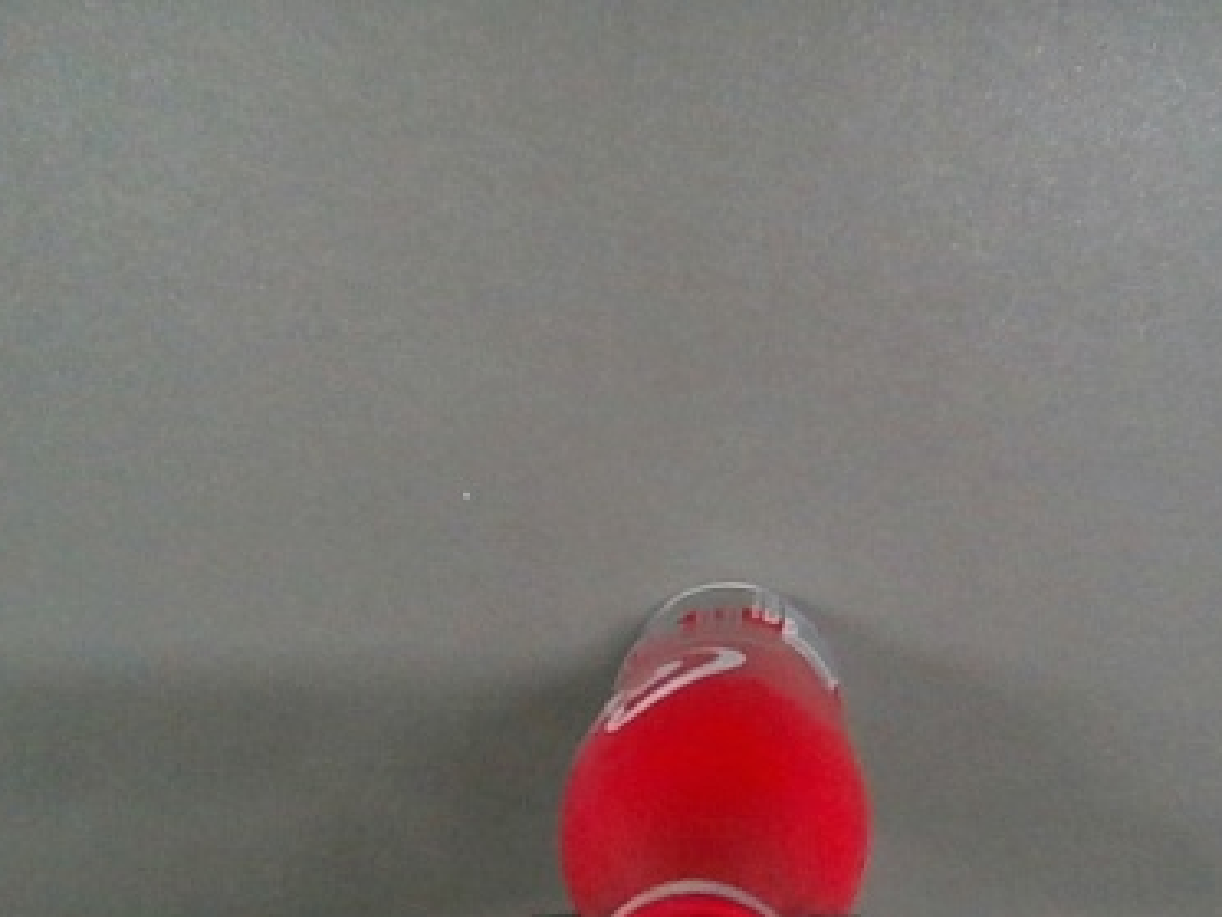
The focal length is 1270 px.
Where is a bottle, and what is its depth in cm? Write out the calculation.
Pixel: (717, 790)
Opposite edges: (566, 884), (859, 884)
Size in the image = 859 - 566 = 293 px
True size: about 4.1 cm
Depth = focal length * true size / size in the image = 1270 * 4.1 / 293 = 17.8 cm
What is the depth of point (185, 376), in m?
0.30
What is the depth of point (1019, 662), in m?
0.32
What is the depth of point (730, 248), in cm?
30.3
